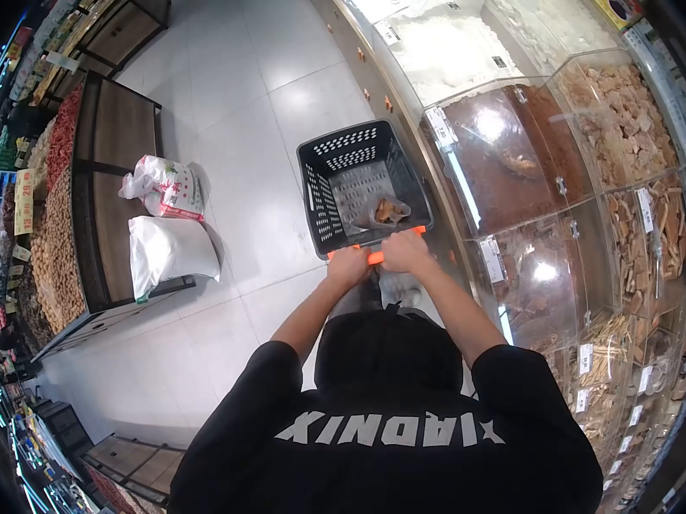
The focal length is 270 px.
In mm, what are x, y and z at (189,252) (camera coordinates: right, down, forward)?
(-845, -29, 1287)

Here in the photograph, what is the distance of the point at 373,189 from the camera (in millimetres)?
1308

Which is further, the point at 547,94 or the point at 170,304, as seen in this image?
the point at 170,304

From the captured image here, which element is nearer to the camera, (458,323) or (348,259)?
(458,323)

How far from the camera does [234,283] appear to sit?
1.537 metres

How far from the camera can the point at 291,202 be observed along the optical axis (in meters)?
1.472

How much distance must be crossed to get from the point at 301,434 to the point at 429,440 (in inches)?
5.24

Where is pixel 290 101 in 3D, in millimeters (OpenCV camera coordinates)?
(-342, -1006, 1473)

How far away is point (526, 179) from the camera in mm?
460

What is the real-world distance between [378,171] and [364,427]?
124.3 centimetres

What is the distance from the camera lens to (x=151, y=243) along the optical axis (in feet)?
3.686

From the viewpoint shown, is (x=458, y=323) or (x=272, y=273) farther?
(x=272, y=273)

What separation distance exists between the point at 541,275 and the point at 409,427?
66.7cm

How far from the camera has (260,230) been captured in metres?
1.516

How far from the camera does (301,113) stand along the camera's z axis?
4.825 ft

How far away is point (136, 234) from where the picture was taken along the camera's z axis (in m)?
1.104

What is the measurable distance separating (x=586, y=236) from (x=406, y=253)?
62.9 cm

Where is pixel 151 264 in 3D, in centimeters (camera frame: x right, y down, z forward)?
(-100.0, 3.2, 112.1)

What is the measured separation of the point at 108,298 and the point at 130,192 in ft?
1.982

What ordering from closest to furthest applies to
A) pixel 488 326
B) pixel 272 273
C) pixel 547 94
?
pixel 488 326
pixel 547 94
pixel 272 273

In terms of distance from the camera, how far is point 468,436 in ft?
0.688

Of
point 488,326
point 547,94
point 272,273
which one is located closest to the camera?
point 488,326

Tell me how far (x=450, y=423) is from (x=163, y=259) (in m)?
1.383
